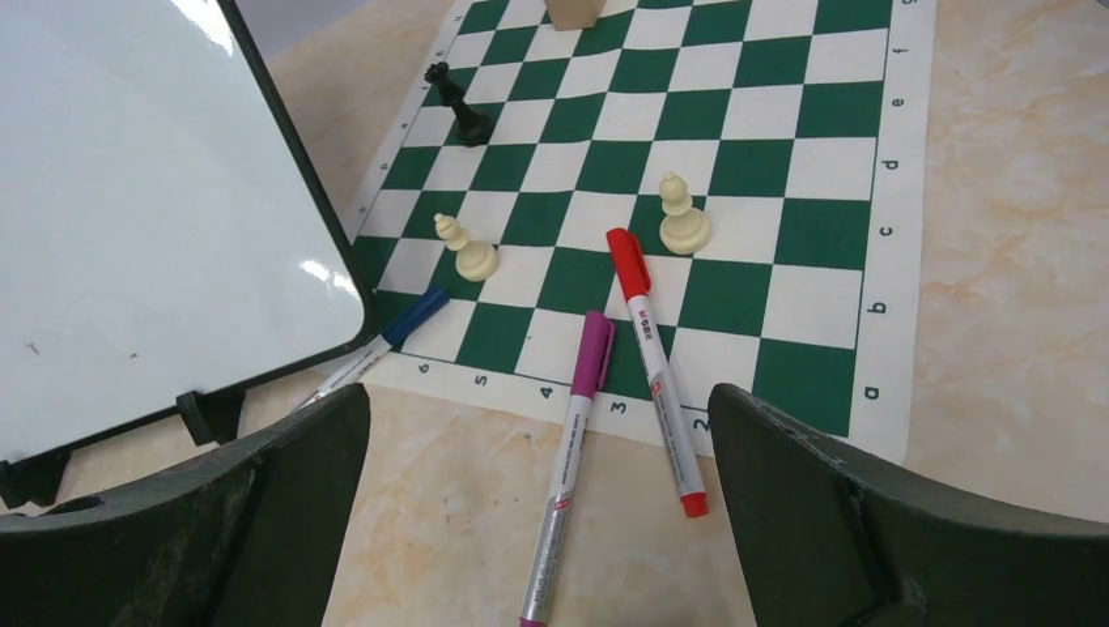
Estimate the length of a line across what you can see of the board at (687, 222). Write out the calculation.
Real span ≈ 32.5 cm
Opposite edges: (358, 211), (921, 230)
Span in the image = √((921 − 358)² + (230 − 211)²) = 563 px
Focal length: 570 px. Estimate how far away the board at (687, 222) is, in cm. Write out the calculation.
Depth = focal length × real span ÷ span in the image = 570 × 32.5 ÷ 563 = 32.9 cm
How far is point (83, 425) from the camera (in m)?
0.339
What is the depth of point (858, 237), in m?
0.250
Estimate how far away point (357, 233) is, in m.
0.375
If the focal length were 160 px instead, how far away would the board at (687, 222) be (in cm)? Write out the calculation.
Depth = focal length × real span ÷ span in the image = 160 × 32.5 ÷ 563 = 9.2 cm
